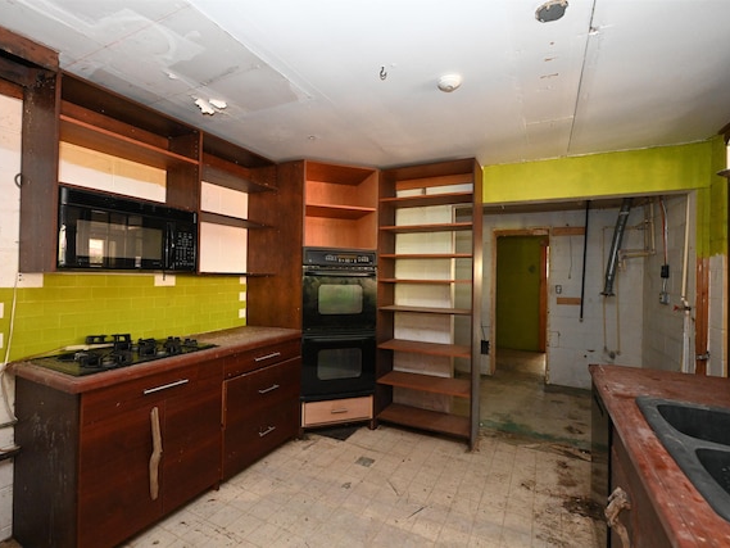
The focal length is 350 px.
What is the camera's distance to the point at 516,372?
4986 mm

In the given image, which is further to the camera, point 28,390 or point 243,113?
point 243,113

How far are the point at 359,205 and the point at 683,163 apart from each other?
8.21 feet

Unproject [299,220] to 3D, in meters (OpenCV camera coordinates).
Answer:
(-0.54, -0.45, 2.89)

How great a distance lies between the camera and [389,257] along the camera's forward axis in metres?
3.19

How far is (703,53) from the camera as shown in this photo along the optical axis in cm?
151

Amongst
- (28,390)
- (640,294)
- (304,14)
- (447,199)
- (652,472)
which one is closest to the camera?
(652,472)

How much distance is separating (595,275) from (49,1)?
517cm

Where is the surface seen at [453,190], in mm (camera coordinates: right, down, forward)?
(829, -781, 3209)

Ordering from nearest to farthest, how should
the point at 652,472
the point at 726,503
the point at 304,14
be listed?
the point at 726,503 < the point at 652,472 < the point at 304,14

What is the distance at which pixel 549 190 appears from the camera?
2876 millimetres

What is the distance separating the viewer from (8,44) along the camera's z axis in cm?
152

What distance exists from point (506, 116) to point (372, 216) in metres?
1.34

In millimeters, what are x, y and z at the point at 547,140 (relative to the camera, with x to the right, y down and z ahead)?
(1331, -975, 2491)

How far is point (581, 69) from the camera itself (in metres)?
1.64

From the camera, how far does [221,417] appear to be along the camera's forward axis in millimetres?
2151

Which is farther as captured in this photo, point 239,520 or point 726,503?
point 239,520

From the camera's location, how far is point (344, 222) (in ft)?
11.1

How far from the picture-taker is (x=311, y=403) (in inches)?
112

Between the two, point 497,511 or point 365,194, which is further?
point 365,194

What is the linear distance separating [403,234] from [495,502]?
2269 millimetres

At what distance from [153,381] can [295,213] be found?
5.34ft

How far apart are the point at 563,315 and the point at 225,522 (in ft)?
14.1
